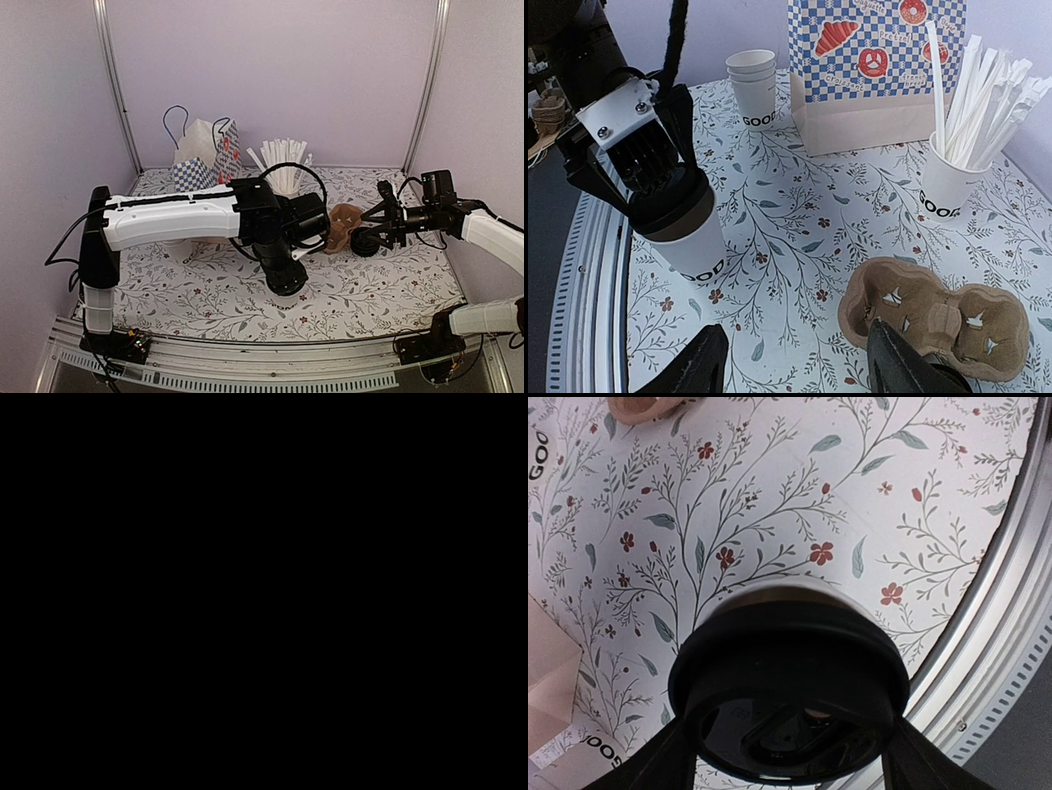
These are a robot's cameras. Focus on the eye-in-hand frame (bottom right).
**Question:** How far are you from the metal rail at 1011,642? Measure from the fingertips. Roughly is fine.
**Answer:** 24 cm.

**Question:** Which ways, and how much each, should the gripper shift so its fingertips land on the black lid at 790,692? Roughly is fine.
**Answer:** Right by 0 cm, then up by 4 cm, then back by 2 cm.

